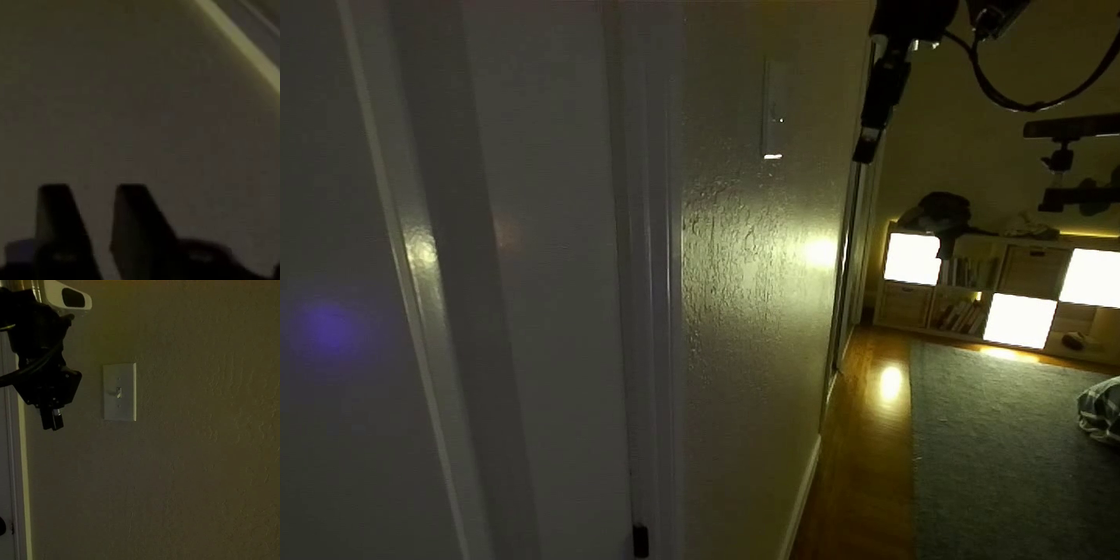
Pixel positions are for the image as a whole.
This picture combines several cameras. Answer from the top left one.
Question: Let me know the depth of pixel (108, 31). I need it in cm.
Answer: 67.1 cm.

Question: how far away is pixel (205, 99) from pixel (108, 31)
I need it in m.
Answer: 0.153 m or so.

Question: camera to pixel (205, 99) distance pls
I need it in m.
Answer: 0.567 m.

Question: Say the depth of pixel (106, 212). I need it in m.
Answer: It's about 0.406 m away.

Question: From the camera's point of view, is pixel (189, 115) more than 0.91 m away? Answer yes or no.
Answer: no

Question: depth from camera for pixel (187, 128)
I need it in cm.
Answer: About 51.6 cm.

